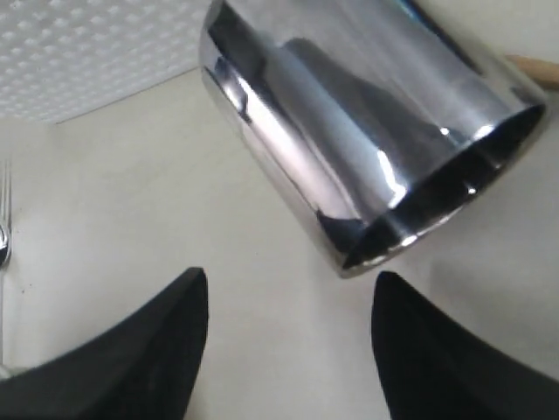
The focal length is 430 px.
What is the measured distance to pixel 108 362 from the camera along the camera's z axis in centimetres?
6.9

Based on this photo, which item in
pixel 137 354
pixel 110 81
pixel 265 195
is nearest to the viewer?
pixel 137 354

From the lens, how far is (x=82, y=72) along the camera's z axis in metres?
0.203

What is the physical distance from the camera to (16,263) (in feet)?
0.918

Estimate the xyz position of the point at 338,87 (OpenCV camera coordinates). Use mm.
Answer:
(13, -24, 97)

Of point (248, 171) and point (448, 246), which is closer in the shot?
point (448, 246)

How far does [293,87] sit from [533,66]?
0.267 ft

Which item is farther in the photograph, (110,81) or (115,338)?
(110,81)

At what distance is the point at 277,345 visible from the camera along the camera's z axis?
0.570 feet

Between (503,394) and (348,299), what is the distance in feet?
0.321

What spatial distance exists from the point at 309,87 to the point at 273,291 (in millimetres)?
101

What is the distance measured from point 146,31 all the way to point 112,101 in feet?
0.235

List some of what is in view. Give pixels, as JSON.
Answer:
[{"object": "steel cup", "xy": [350, 132]}]

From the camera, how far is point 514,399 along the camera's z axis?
6.1 centimetres

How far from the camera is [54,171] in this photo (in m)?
0.265

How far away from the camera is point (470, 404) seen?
6.3 centimetres

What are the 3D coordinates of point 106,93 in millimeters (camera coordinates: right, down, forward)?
(-90, -52, 227)

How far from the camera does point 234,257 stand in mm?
188
